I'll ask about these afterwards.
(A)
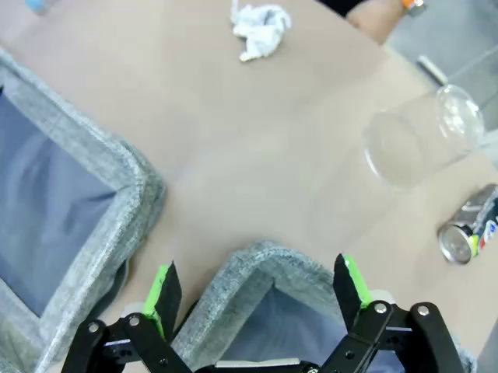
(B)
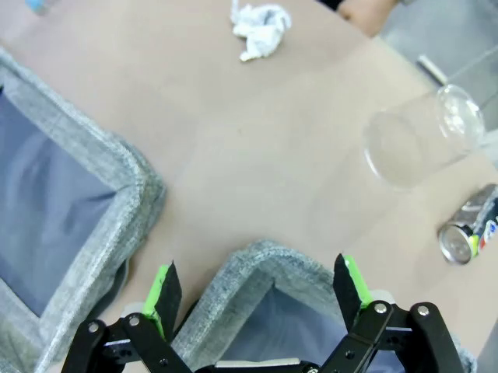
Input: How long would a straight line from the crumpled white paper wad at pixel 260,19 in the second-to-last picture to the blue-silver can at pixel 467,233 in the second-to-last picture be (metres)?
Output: 0.313 m
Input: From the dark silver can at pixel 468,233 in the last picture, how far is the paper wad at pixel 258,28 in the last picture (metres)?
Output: 0.310 m
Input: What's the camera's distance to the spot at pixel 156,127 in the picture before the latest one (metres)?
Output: 0.249 m
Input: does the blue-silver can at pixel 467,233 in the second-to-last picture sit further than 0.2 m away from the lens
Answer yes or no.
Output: yes
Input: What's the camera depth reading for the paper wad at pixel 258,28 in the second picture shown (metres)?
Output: 0.248 m
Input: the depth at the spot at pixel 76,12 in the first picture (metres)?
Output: 0.252 m
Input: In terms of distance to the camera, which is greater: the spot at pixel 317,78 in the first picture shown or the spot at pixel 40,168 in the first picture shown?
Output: the spot at pixel 317,78 in the first picture shown
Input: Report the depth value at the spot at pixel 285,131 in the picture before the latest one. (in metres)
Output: 0.264 m
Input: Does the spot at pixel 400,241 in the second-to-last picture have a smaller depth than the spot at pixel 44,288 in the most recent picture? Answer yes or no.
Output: no
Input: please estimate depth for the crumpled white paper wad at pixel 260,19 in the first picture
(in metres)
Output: 0.243 m
